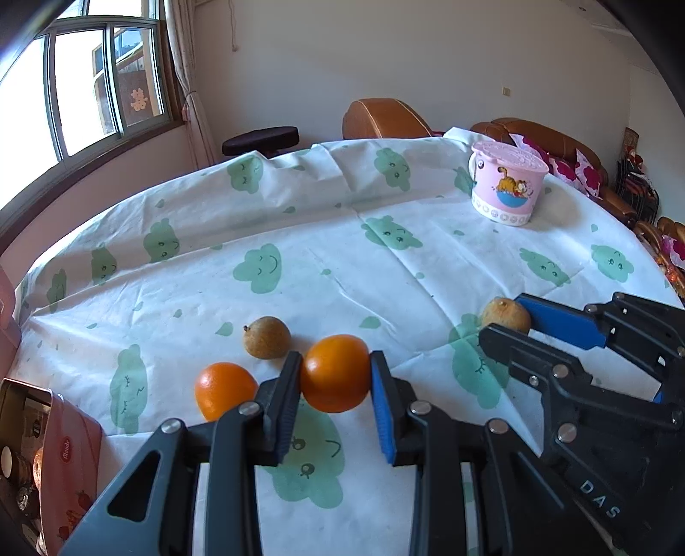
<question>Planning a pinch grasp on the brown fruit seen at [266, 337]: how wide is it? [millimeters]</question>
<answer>For the brown fruit seen at [266, 337], the width is 29 mm.</answer>
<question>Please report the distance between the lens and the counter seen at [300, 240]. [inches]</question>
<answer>The distance between the lens and the counter seen at [300, 240] is 9.7 in.</answer>
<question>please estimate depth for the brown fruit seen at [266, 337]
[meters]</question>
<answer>The brown fruit seen at [266, 337] sits 0.144 m from the camera.</answer>
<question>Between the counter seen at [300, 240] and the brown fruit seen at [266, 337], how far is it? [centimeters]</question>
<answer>The distance of the brown fruit seen at [266, 337] from the counter seen at [300, 240] is about 12.7 cm.</answer>
